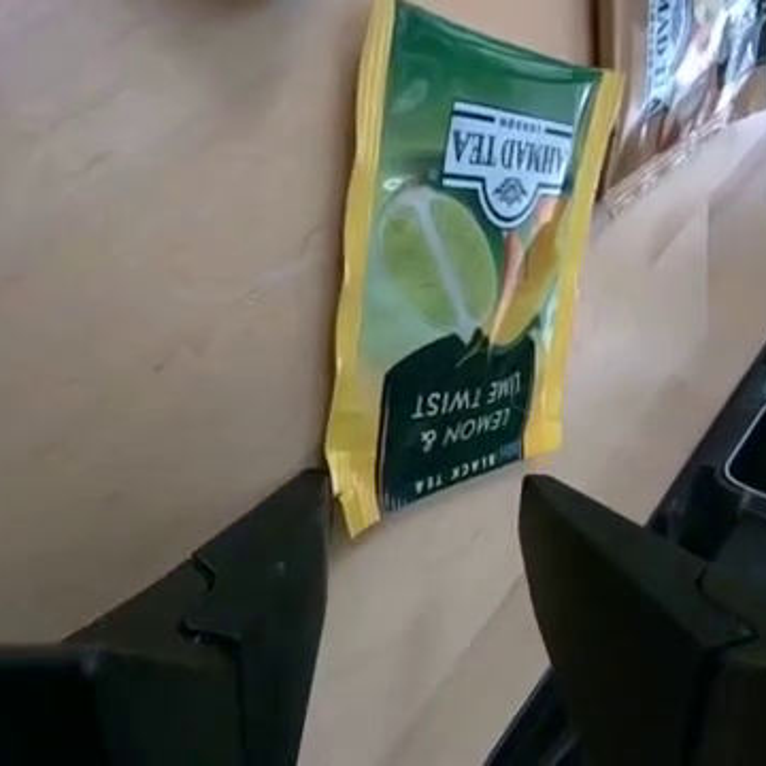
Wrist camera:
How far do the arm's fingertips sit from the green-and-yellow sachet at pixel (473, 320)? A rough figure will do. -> Estimated at 3 cm.
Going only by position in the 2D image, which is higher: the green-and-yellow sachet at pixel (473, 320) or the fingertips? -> In the 2D image, the green-and-yellow sachet at pixel (473, 320) appears higher than the fingertips.
